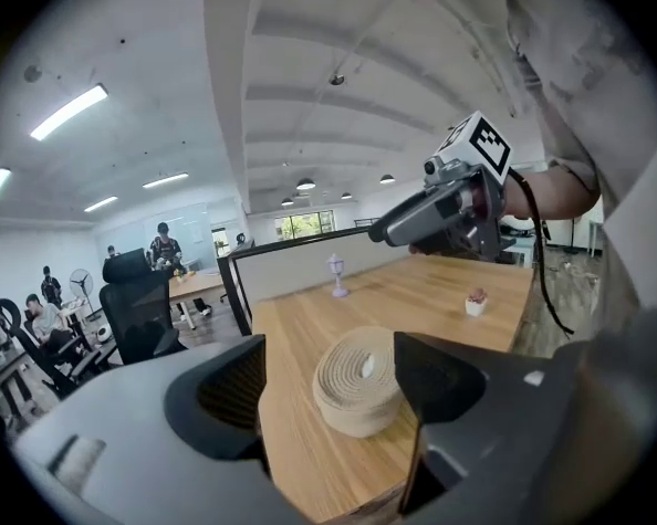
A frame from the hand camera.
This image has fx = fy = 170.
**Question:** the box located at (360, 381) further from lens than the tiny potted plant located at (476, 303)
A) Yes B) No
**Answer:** B

